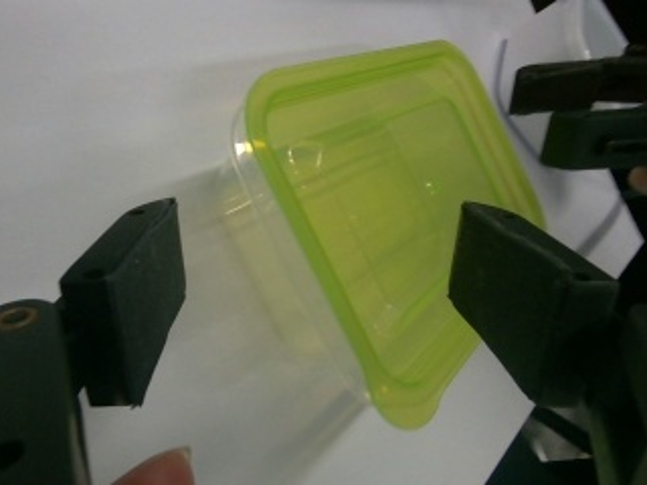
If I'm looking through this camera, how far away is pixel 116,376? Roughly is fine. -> 7 cm
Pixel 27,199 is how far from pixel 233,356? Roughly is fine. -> 8 cm
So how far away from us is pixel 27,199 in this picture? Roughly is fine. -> 12 cm
